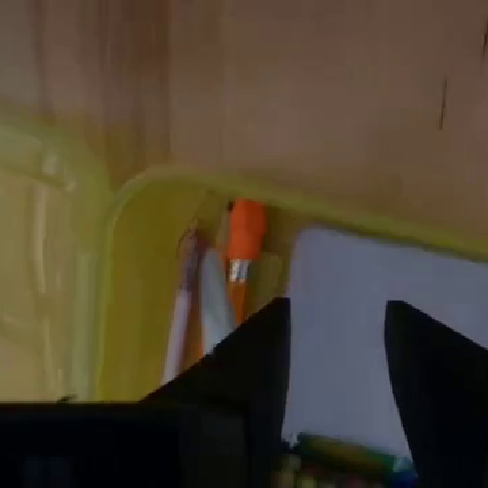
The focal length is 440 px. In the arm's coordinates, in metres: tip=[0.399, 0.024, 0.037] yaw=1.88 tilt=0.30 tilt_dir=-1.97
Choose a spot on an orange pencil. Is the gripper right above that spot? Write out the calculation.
Orange pencil: at (241, 244)
Spot straight below the gripper: (363, 287)
Error right in the image ≈ -0.042 m
Error up in the image ≈ 0.013 m
Image right, in the arm's axes = (cos(yaw), sin(yaw)) = (cos(1.88), sin(1.88)) = (-0.304, 0.953)
Image up, in the arm's axes = (-sin(yaw), cos(yaw)) = (-0.953, -0.304)
Move = error right × image right + error up × image up = -0.042 × (-0.304, 0.953) + 0.013 × (-0.953, -0.304) = (0.000, -0.044) m
New position = tip + move = (0.399, 0.024) + (0.000, -0.044) = (0.399, -0.020) m
Length of the move = √(0.000² + (-0.044)²) = 0.044 m
Lined up (within 0.02 m)? 0.044 ≥ 0.02, so no
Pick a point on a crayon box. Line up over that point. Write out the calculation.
Crayon box: at (335, 449)
Spot straight below the gripper: (363, 287)
Error right in the image ≈ -0.010 m
Error up in the image ≈ -0.064 m
Image right, in the arm's axes = (cos(yaw), sin(yaw)) = (cos(1.88), sin(1.88)) = (-0.304, 0.953)
Image up, in the arm's axes = (-sin(yaw), cos(yaw)) = (-0.953, -0.304)
Move = error right × image right + error up × image up = -0.010 × (-0.304, 0.953) + (-0.064) × (-0.953, -0.304) = (0.064, 0.010) m
New position = tip + move = (0.399, 0.024) + (0.064, 0.010) = (0.463, 0.034) m
Length of the move = √(0.064² + 0.010²) = 0.065 m
Lined up to begin with (within 0.02 m)? 0.065 ≥ 0.02, so no
